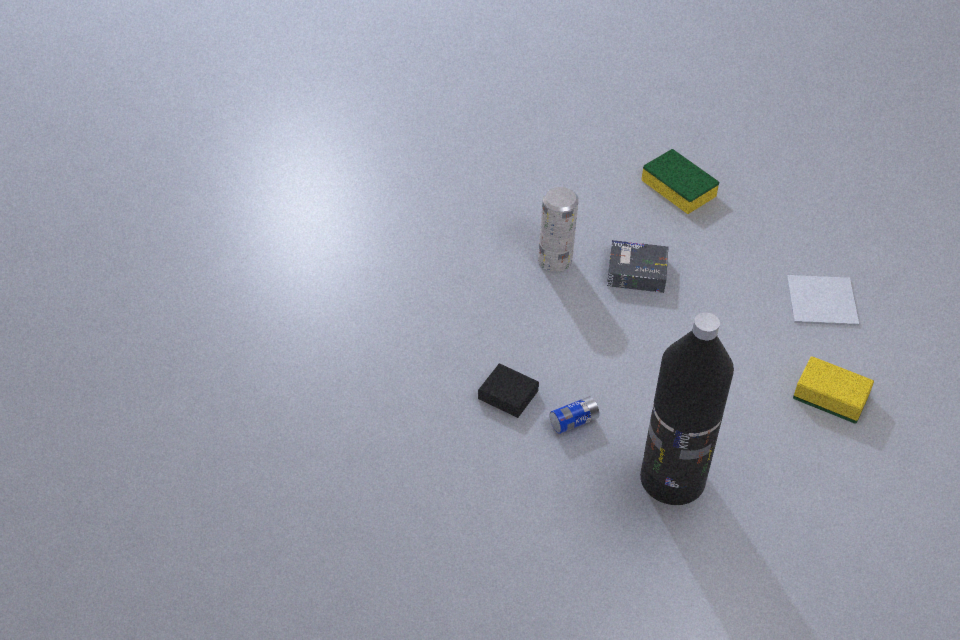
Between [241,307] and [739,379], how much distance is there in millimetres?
736

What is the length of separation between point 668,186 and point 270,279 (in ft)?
2.130

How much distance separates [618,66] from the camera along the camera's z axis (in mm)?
2436

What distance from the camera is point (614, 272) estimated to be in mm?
2045

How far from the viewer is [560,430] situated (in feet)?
6.088

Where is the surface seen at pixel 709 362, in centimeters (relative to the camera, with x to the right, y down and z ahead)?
(27.2, 5.0, 161.2)

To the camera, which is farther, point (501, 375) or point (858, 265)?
point (858, 265)

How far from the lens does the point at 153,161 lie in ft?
7.324

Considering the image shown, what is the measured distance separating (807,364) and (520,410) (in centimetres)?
41.4

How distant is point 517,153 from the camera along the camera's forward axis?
7.442ft

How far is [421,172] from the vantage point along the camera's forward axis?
2.230 meters

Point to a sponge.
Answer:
(680, 181)

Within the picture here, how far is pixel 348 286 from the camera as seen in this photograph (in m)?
2.051

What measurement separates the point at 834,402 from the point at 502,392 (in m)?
0.461

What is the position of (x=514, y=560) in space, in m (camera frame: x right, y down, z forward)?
(0.044, 0.306, 1.732)

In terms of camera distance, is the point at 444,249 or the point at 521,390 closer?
the point at 521,390

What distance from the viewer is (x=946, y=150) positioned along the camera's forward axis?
2301 millimetres
